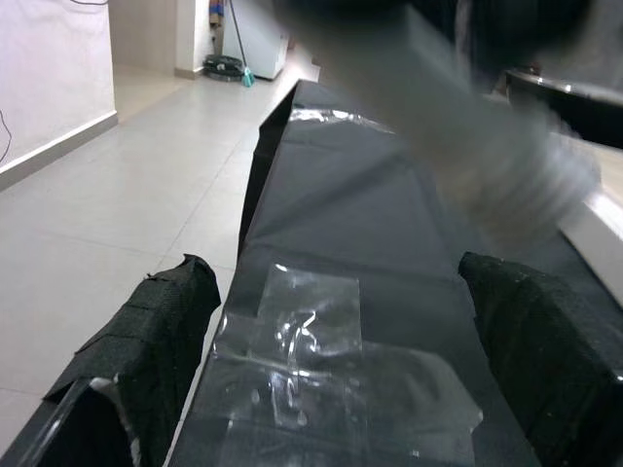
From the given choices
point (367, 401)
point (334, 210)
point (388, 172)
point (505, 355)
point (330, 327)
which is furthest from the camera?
point (388, 172)

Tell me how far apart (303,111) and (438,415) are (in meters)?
0.451

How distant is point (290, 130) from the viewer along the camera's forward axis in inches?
18.13

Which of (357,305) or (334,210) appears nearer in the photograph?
(357,305)

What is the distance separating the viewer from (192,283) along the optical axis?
3.43 inches

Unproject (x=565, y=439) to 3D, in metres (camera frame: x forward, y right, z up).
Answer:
(0.064, 0.041, -0.034)

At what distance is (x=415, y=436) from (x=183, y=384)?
0.121 m

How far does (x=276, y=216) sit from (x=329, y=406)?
0.156 metres

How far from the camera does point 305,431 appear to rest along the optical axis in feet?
0.512

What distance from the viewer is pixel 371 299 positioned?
23.3 centimetres

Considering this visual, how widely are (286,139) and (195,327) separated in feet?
1.216

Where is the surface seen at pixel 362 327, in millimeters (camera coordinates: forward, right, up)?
(212, 26, -51)

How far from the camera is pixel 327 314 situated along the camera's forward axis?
214 millimetres

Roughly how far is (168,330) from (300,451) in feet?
0.336

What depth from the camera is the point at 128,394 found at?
61 mm

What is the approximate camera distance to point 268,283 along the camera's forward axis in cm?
22.8

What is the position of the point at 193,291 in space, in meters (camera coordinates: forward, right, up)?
(0.087, -0.026, -0.013)

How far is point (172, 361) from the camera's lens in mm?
75

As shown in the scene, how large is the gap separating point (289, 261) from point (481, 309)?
166 mm

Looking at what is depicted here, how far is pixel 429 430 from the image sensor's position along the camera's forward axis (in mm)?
167

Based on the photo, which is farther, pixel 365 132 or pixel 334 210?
pixel 365 132

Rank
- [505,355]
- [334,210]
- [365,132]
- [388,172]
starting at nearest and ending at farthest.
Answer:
[505,355] < [334,210] < [388,172] < [365,132]

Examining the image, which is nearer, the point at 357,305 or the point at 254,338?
the point at 254,338
